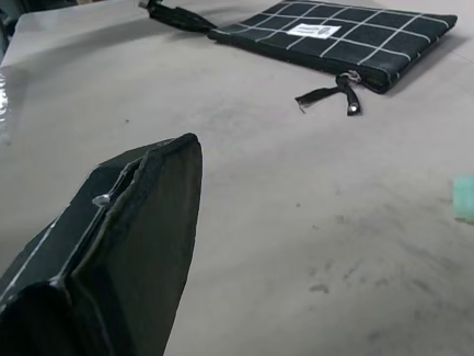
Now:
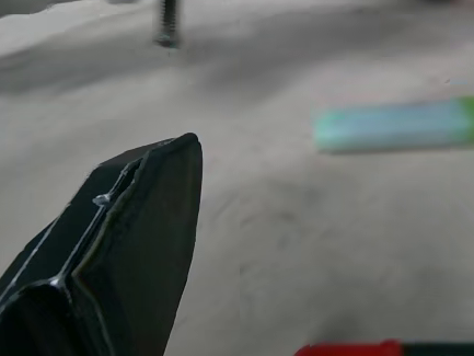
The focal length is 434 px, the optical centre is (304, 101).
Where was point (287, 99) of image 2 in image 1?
[419, 161]
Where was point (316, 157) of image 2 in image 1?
[450, 230]
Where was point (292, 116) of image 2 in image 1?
[425, 181]
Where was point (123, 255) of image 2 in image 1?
on the gripper
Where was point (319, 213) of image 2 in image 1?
[452, 293]
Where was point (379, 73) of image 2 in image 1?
out of view
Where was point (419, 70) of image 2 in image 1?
out of view
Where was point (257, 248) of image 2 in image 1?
[388, 320]
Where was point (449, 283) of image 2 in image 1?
out of view
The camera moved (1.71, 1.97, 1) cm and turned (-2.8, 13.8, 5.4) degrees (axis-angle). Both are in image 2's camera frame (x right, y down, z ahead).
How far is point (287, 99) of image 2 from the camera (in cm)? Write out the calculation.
Same point in image 1: (419, 161)
Lens distortion: small
With the camera's turn undone = (419, 161) rotated by (2.8, -13.8, -5.4) degrees = (316, 132)
Disparity in y = 132 - 99 = 33 px
Pixels from centre = 132 - 101 = 31 px
Depth = (focal length × move down - pixels from centre × move ahead) / disparity = (434 × 1.97 - 31 × 1) / 33 = (854.98 - 31) / 33 = 823.98 / 33 = 25.0 cm
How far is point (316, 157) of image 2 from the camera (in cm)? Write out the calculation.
Same point in image 1: (450, 230)
Lens distortion: small
With the camera's turn undone = (450, 230) rotated by (2.8, -13.8, -5.4) degrees = (349, 193)
Disparity in y = 193 - 157 = 36 px
Pixels from centre = 193 - 101 = 92 px
Depth = (focal length × move down - pixels from centre × move ahead) / disparity = (434 × 1.97 - 92 × 1) / 36 = (854.98 - 92) / 36 = 762.98 / 36 = 21.2 cm
